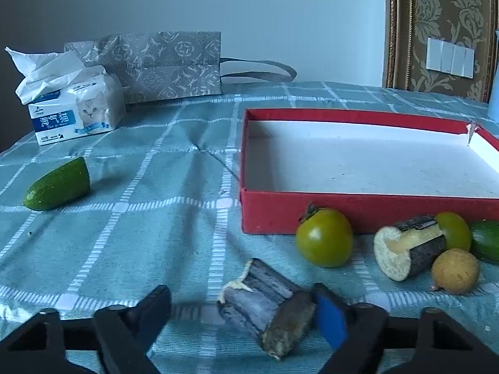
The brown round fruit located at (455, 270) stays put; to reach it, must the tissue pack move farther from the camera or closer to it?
Closer.
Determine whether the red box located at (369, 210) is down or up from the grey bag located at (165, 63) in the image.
Down.
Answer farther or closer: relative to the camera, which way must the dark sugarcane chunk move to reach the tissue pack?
Farther.
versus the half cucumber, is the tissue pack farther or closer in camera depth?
Farther.
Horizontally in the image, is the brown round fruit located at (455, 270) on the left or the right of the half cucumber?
Right.
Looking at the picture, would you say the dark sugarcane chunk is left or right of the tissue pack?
Right.
